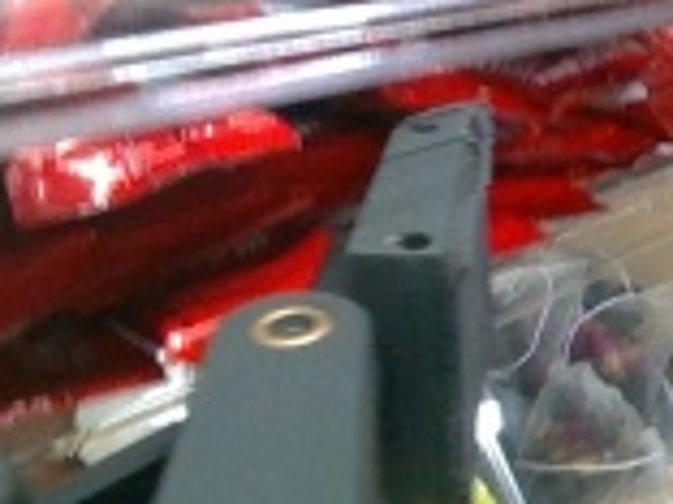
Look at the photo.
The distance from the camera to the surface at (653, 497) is 26.7 cm.
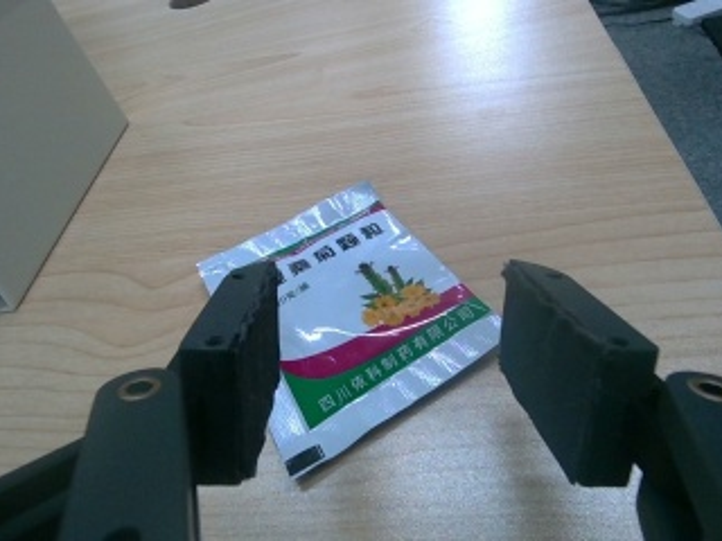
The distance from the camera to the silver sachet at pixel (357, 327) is 14.7 cm.
